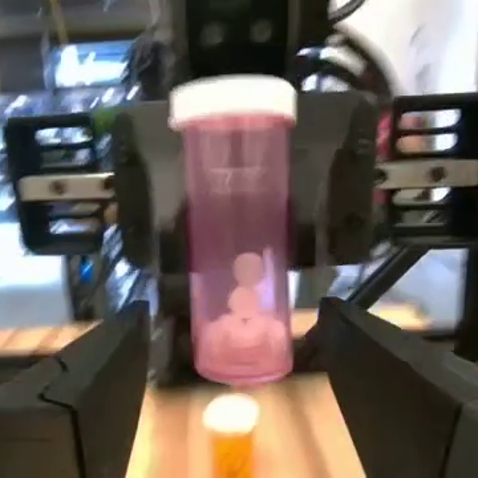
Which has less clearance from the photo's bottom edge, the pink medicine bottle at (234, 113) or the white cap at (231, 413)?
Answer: the white cap
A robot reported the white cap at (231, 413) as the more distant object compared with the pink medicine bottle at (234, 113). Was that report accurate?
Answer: yes
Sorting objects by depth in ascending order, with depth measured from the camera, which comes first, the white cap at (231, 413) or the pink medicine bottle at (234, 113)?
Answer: the pink medicine bottle
